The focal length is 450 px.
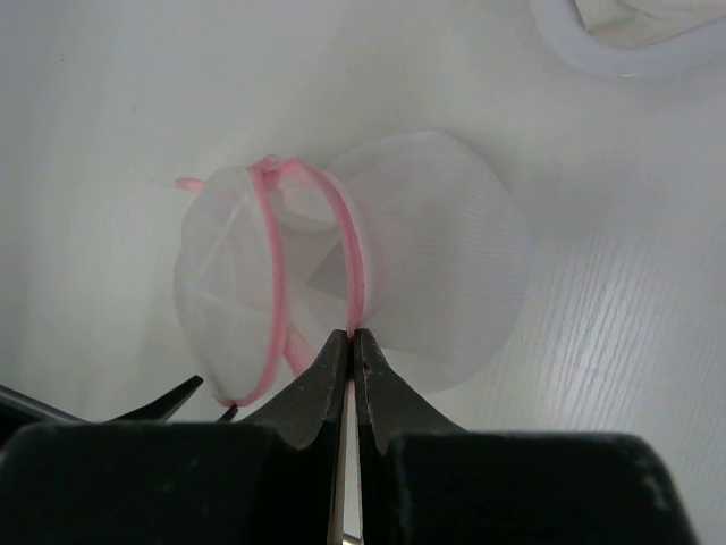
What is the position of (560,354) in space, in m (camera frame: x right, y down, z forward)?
(0.127, 0.050, 0.283)

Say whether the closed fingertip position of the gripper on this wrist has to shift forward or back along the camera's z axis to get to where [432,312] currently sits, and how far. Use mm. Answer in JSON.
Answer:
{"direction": "forward", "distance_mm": 154}

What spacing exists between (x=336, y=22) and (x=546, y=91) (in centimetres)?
15.1

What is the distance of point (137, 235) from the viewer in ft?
1.192

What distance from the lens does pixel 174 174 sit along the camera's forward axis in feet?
1.150

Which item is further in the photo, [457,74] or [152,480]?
[457,74]

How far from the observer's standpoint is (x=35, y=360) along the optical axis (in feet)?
1.324

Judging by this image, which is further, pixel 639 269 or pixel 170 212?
pixel 170 212

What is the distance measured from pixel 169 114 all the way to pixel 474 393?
12.29 inches

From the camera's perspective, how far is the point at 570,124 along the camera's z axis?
0.895ft

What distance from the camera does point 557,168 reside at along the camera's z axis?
27.6cm

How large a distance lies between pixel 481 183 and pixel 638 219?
96 mm

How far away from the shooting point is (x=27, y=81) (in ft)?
1.262

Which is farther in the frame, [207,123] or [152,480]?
[207,123]

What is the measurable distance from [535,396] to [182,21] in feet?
1.243

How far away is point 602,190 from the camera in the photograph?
0.270m

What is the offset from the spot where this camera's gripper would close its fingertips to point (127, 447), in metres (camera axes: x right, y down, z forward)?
(-0.014, -0.007, -0.116)

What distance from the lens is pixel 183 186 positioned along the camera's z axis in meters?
0.344

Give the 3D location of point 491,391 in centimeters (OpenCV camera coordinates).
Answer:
(8.6, 7.7, 29.6)

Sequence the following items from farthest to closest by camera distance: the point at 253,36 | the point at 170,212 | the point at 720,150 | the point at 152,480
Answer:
the point at 170,212, the point at 253,36, the point at 720,150, the point at 152,480

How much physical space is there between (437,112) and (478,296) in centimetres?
12.5

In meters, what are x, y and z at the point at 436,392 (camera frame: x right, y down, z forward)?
(0.050, 0.079, 0.302)

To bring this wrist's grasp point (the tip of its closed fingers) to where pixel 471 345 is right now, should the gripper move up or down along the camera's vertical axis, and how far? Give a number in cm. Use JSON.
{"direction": "down", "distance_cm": 2.6}

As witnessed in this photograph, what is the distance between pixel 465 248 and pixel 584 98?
0.116m

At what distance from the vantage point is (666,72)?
172 mm

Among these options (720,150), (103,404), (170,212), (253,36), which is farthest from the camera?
(103,404)

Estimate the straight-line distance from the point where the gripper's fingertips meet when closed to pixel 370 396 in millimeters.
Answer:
60
